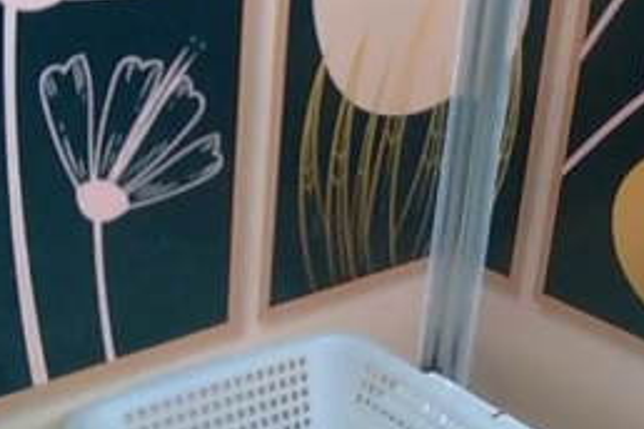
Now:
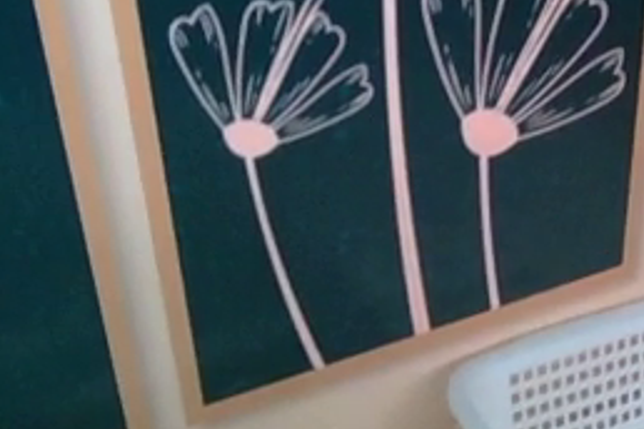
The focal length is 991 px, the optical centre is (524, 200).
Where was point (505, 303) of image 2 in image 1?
[120, 355]
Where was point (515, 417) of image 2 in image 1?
out of view
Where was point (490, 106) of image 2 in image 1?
[102, 177]
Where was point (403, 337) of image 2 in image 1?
[21, 388]
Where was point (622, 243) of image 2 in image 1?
[227, 301]
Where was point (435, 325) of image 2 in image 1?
[53, 376]
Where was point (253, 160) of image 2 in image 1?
out of view
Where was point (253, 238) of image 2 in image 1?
out of view
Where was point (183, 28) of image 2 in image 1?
out of view
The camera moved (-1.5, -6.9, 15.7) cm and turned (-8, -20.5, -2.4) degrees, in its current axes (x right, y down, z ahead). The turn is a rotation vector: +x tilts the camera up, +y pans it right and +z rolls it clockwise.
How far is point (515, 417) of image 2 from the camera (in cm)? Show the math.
Match in image 1: out of view, so can't triangulate
Depth by eye: about 65.5 cm
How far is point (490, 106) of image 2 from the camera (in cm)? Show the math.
Match in image 1: (102, 177)
Lens distortion: small
Without the rotation = (102, 177) rotated by (8, 20.5, 2.4) degrees = (481, 34)
Disparity in y = 34 - 106 = -72 px
Pixels from centre = 34 - 200 = -166 px
Depth = (focal length * move down - pixels from centre * move ahead) / disparity = (991 * (-6.9) - (-166) * 15.7) / (-72) = (-6837.9 - (-2606.2)) / (-72) = -4231.7 / (-72) = 58.8 cm
